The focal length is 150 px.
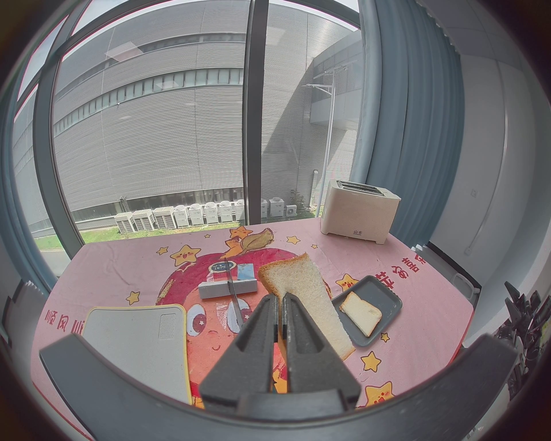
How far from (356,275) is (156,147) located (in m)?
0.918

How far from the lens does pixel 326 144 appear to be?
71.3cm

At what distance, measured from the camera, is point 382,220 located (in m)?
0.403

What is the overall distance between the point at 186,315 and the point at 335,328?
269mm

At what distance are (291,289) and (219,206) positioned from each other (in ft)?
2.441

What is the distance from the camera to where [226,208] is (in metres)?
0.764

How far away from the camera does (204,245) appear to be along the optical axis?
1.314ft

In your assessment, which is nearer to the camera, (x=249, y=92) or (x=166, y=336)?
(x=166, y=336)

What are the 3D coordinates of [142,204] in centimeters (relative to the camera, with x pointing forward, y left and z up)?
(65.3, 72.8, 8.8)

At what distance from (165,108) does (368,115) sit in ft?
3.152

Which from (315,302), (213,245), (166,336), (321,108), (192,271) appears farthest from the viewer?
(321,108)

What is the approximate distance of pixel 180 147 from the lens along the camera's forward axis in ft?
1.892

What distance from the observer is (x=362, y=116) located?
2.045 ft

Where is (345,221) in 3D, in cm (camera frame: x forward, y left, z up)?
(43.9, -21.7, -0.3)

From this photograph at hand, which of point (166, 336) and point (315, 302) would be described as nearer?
point (315, 302)

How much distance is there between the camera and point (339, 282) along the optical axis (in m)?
0.314

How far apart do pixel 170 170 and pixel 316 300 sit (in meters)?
0.801

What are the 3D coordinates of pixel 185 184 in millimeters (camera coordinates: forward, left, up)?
(663, 445, 179)

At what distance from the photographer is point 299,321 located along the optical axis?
60 mm

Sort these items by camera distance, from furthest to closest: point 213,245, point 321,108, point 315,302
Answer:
point 321,108 > point 213,245 > point 315,302

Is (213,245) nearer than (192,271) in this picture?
No

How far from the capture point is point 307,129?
65.6cm

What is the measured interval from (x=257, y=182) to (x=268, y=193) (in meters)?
0.098
